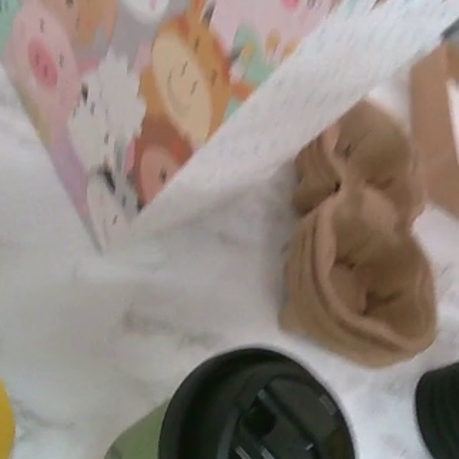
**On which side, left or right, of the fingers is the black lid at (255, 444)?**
left

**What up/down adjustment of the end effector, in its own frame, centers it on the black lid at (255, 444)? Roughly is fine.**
0.09 metres down

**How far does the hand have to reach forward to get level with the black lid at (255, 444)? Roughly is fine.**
0.07 metres

